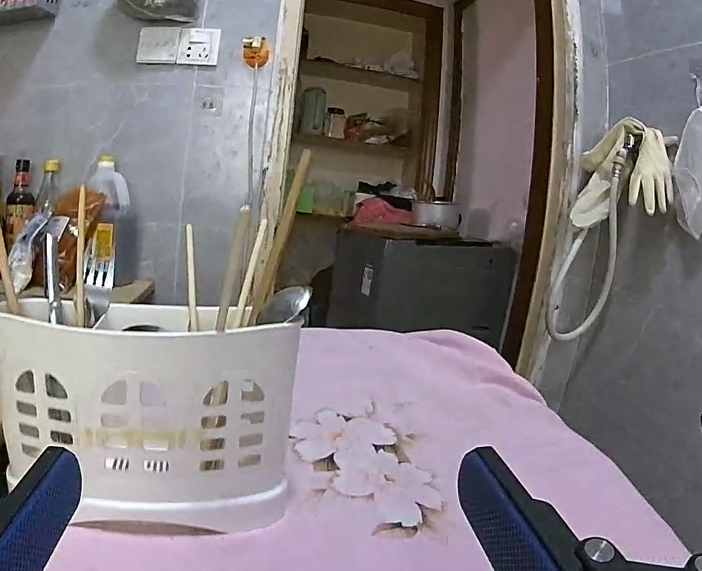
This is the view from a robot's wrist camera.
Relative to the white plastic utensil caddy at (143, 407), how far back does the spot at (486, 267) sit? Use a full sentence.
Along the optical axis, the spot at (486, 267) lies beyond the white plastic utensil caddy at (143, 407) by 1260 mm.
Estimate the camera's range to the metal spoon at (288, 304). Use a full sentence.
In camera coordinates, the metal spoon at (288, 304) has a depth of 261 mm.
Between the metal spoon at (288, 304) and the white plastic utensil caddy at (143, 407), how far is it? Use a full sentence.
The metal spoon at (288, 304) lies at a distance from the white plastic utensil caddy at (143, 407) of about 100 mm.
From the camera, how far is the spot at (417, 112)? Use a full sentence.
The z-distance from the camera to the spot at (417, 112) is 2253 mm.
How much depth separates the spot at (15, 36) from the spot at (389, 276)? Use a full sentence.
The spot at (389, 276) is more remote from the camera than the spot at (15, 36) by 662 mm.
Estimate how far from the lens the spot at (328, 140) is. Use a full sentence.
From the viewpoint of this photo, the spot at (328, 140) is 2214 mm away.
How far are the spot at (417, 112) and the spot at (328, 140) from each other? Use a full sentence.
The actual distance between the spot at (417, 112) and the spot at (328, 140) is close to 497 mm.
